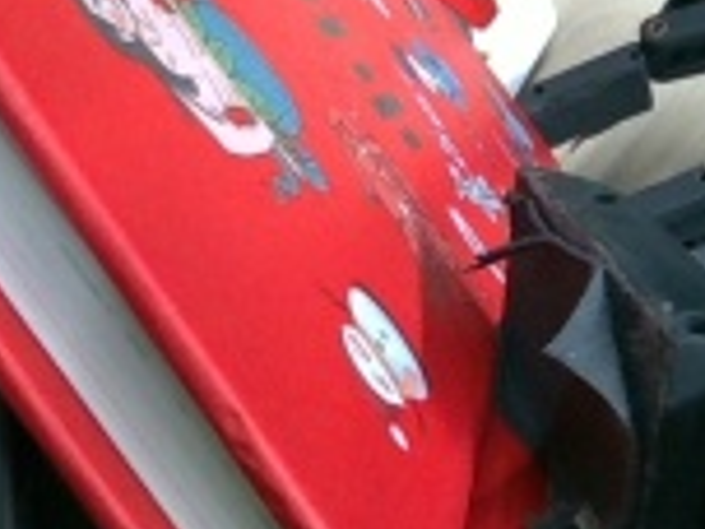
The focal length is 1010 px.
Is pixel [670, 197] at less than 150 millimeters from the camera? no
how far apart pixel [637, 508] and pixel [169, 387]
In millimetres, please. ~41 millimeters
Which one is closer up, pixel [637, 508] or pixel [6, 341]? pixel [6, 341]
